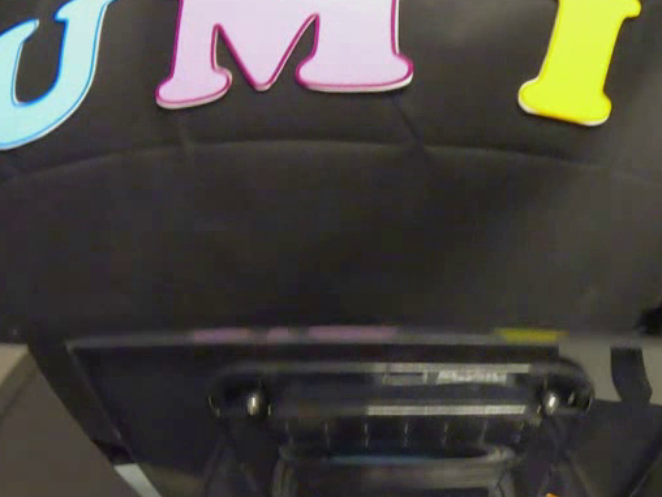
How far does the camera sit from the spot at pixel (x=278, y=151)? I need it in cm.
=> Approximately 58.6 centimeters.
Pick the nearer of the spot at pixel (x=235, y=97) and the spot at pixel (x=100, y=248).
=> Going with the spot at pixel (x=235, y=97).
Depth-wise, the spot at pixel (x=106, y=298) or the spot at pixel (x=305, y=187): which comes first?
=> That's the spot at pixel (x=305, y=187).
Depth to the spot at pixel (x=166, y=218), please. I need it in cm.
=> The camera is 63.5 centimeters from the spot at pixel (x=166, y=218).
Tell me how far into the scene the spot at pixel (x=611, y=320) sits, measured from the camera. I need it in cm.
=> About 66.7 centimeters from the camera.
